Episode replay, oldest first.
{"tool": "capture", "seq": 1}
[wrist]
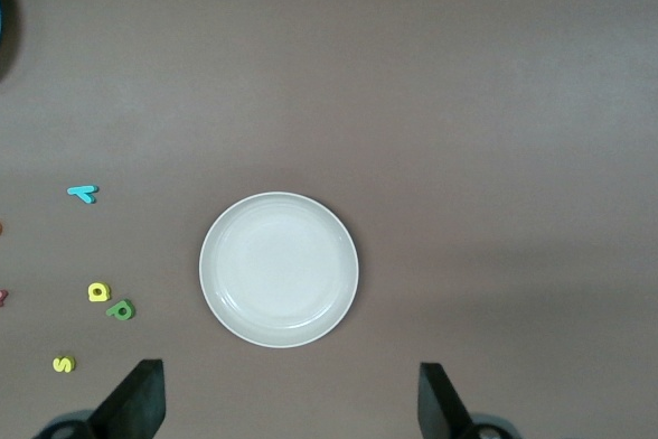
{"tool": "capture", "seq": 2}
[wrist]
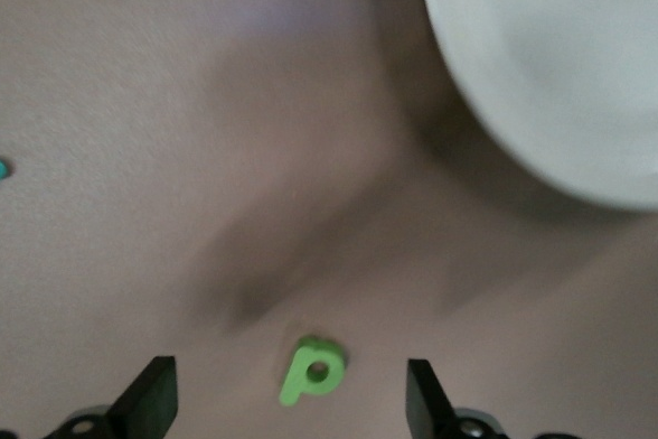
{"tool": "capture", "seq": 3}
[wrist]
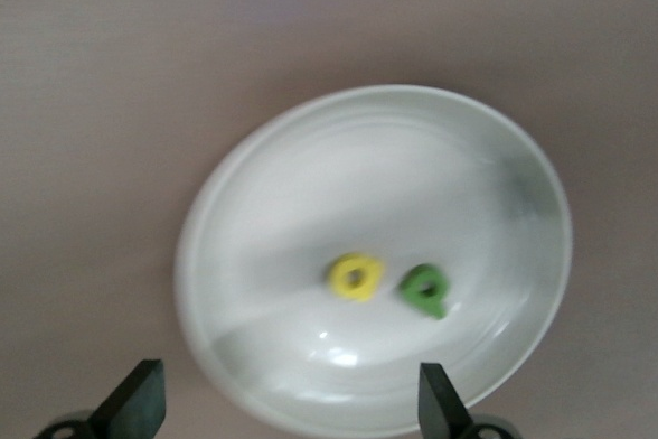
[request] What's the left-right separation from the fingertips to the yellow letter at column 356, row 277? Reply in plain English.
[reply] Compared with the fingertips, the yellow letter at column 356, row 277 sits off to the side by 0.029 metres right.
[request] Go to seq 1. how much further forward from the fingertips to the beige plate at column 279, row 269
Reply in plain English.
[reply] The remaining forward travel before the fingers are even with the beige plate at column 279, row 269 is 0.387 metres.
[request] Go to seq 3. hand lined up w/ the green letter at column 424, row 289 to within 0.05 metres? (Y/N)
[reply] N.
